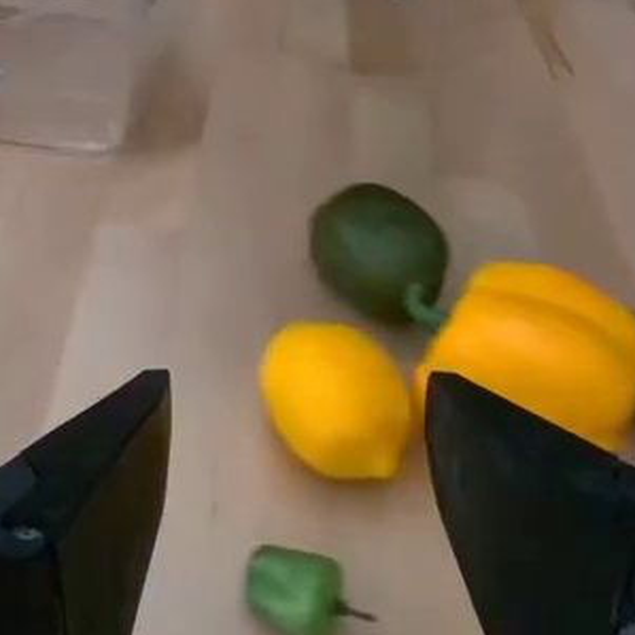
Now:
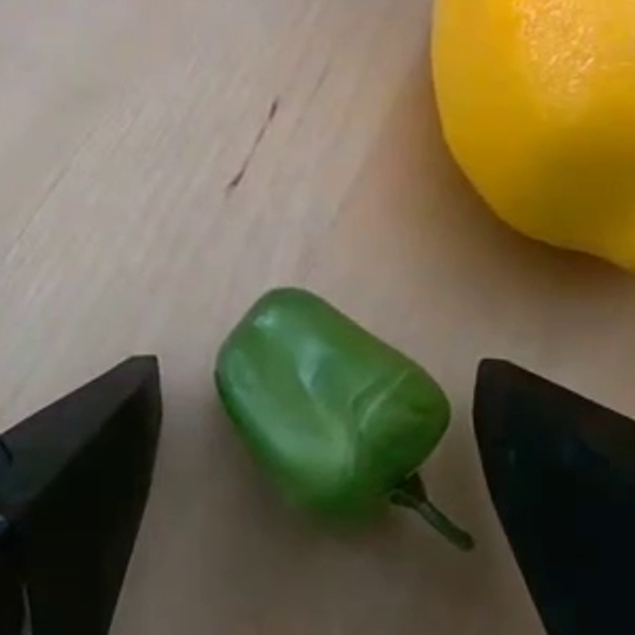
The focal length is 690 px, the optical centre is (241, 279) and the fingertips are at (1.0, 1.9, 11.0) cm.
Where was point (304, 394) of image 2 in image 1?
[283, 586]
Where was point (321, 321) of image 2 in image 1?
[280, 554]
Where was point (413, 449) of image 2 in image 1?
[335, 588]
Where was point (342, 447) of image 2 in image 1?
[306, 599]
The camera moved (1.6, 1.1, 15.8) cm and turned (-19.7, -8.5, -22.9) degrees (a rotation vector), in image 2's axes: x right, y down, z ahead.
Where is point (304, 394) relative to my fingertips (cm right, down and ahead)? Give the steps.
Match in image 1: (283, 586)
Lens distortion: too large to triangulate
Depth by eye ~ 10.2 cm
Right of the camera = (x - centre x) * depth / focal length = (304 - 241) * 10.2 / 690 = 0.9 cm
Down from the camera = (y - centre y) * depth / focal length = (394 - 279) * 10.2 / 690 = 1.7 cm
Offset = (right, down, depth) - fingertips = (0.9, 1.7, 10.2) - (1.0, 1.9, 11.0) = (-0.1, -0.2, -0.8) cm
If I closed now, would that point be between the fingertips? yes
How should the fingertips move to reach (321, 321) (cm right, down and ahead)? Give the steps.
Match in image 1: (280, 554)
Lens distortion: small
Corrected for the turn = (280, 554) rotated by (19.7, 8.5, 22.9) degrees = (317, 324)
Shift in x = 317 - 321 = -4 px, too small to triangulate
Depth by eye ~ 10.7 cm
Right of the camera = (x - centre x) * depth / focal length = (321 - 241) * 10.7 / 690 = 1.2 cm
Down from the camera = (y - centre y) * depth / focal length = (321 - 279) * 10.7 / 690 = 0.7 cm
Offset = (right, down, depth) - fingertips = (1.2, 0.7, 10.7) - (1.0, 1.9, 11.0) = (0.2, -1.2, -0.3) cm
If I closed now, would that point be between the fingertips? maybe
